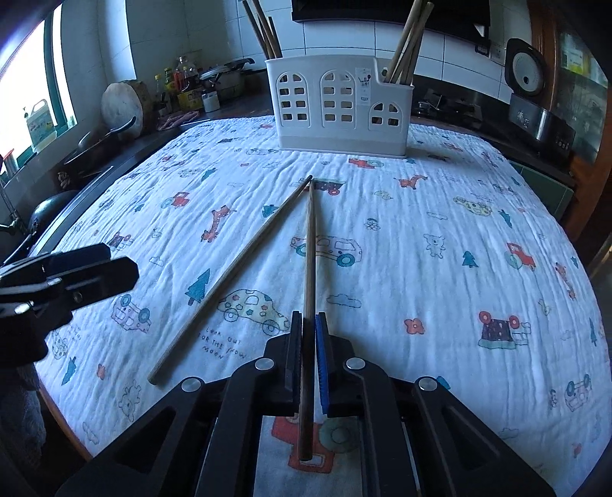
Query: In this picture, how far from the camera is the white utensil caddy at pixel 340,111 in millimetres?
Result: 257 mm
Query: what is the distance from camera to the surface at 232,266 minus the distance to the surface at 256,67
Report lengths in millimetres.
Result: -653 mm
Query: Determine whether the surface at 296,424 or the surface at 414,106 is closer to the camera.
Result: The surface at 296,424
